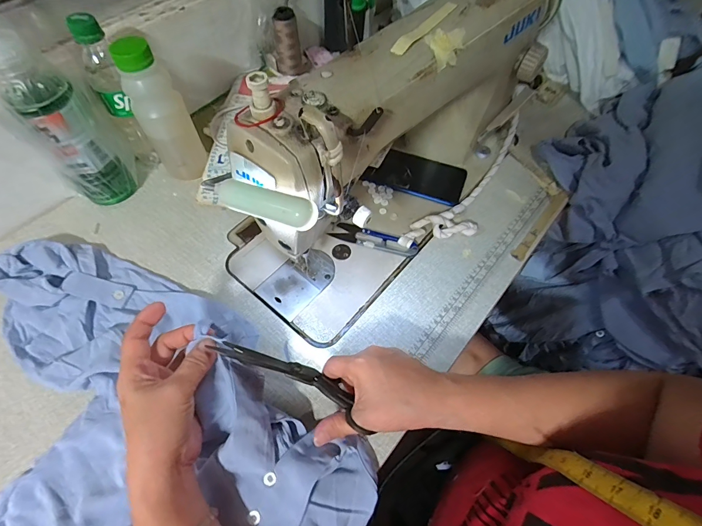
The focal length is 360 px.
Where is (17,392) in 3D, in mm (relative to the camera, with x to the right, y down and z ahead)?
(-346, 134, 371)

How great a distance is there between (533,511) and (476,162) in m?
0.453

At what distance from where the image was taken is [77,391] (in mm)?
366

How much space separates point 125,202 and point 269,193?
36.0cm

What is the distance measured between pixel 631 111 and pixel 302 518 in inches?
28.28

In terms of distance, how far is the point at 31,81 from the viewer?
0.360 m

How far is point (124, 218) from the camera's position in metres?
0.493

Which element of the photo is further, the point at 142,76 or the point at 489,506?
the point at 142,76

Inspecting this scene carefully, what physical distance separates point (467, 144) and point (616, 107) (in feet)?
0.934

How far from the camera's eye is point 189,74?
0.538 m

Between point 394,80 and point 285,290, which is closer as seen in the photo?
point 394,80

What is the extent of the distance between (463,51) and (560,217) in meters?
0.309

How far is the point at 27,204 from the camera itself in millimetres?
474

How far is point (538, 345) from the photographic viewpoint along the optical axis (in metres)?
0.622

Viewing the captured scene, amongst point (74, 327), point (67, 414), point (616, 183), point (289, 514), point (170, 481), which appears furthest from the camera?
point (616, 183)

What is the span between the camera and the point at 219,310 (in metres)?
0.408

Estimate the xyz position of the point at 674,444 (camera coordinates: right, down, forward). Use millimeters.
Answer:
(231, 130, 256)

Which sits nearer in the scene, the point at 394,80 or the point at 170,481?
the point at 170,481

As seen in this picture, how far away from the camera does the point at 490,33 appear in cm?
37.9

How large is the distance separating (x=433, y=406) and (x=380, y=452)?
8.8cm

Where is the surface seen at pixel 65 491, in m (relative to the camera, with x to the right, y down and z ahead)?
(-0.260, 0.208, 0.326)

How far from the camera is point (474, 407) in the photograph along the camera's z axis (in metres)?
0.302

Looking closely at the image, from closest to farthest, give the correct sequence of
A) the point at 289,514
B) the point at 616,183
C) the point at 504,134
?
the point at 289,514 → the point at 616,183 → the point at 504,134
